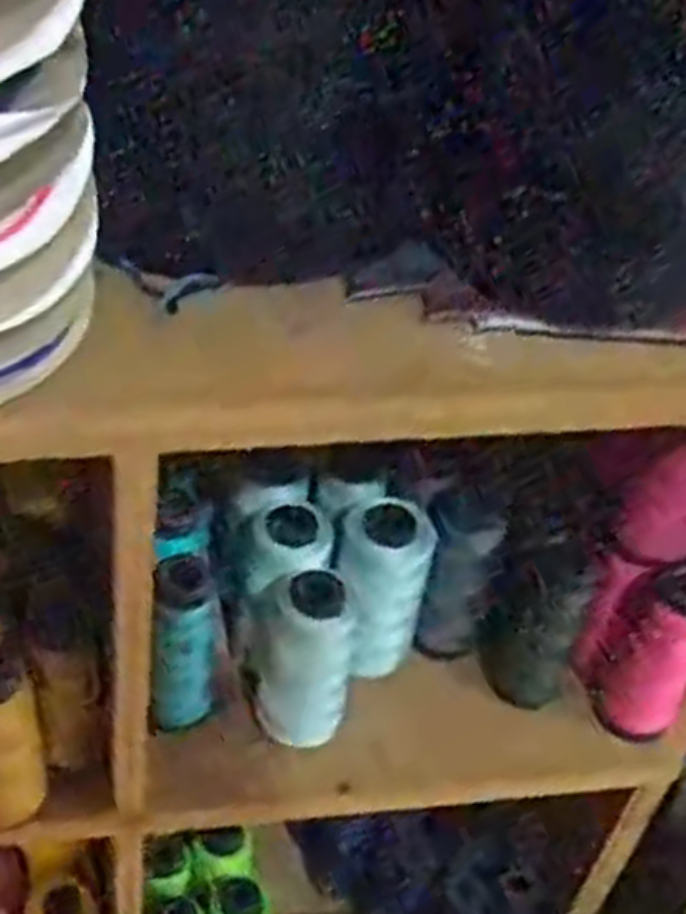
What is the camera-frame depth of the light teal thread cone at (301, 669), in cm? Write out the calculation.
Edge pixels: (309, 569), (295, 748)
True size parallel to the image plane ≈ 9.9 cm
Size in the image = √((309 - 295)² + (748 - 569)²) = 180 px
Focal length ≈ 1150 px
Depth = focal length × true size / size in the image = 1150 × 9.9 / 180 = 63.2 cm
